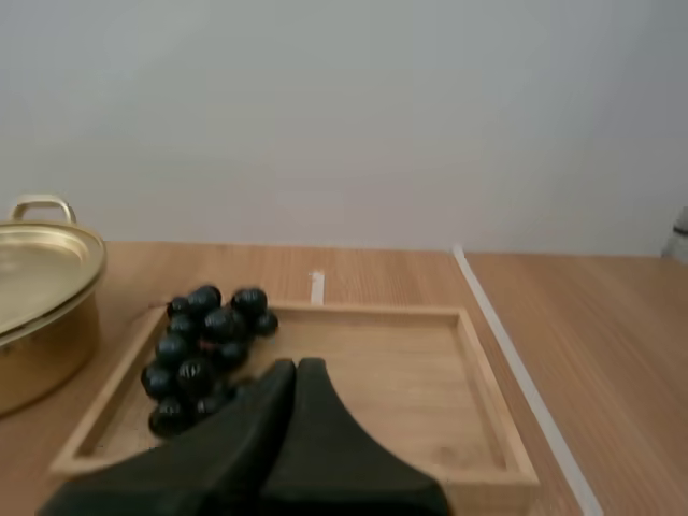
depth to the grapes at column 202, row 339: 11 inches
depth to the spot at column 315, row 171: 18 inches
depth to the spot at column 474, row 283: 18 inches
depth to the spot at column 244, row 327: 12 inches
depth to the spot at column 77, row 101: 16 inches
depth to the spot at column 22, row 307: 10 inches
